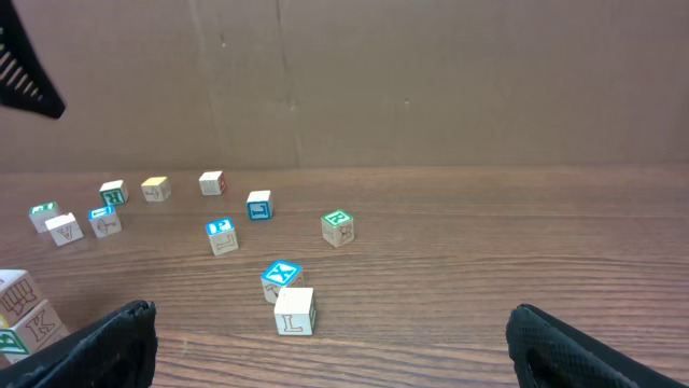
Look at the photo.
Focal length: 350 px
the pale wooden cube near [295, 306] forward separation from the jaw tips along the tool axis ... 15.9 cm.
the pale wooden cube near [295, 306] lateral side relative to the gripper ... Left.
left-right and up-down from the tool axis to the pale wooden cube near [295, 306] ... 4.0 cm to the left, 14.1 cm down.
